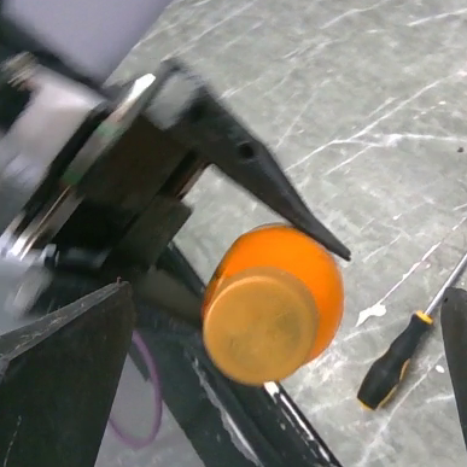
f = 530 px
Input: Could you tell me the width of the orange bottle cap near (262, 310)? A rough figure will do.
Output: Around 4 centimetres
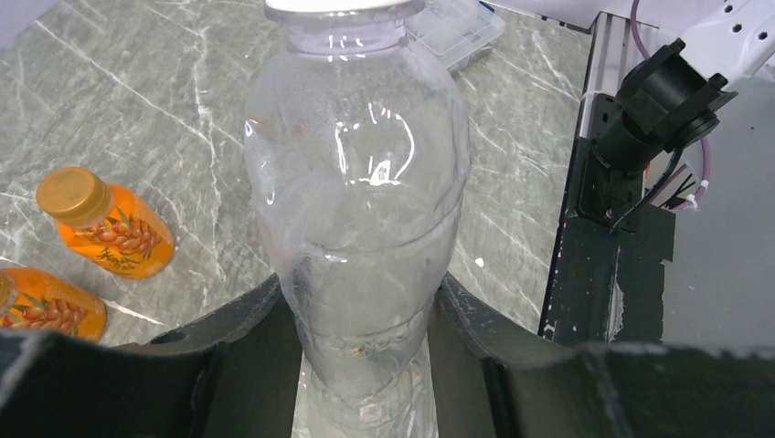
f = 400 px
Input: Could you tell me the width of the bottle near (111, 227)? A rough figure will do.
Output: Around 6 centimetres
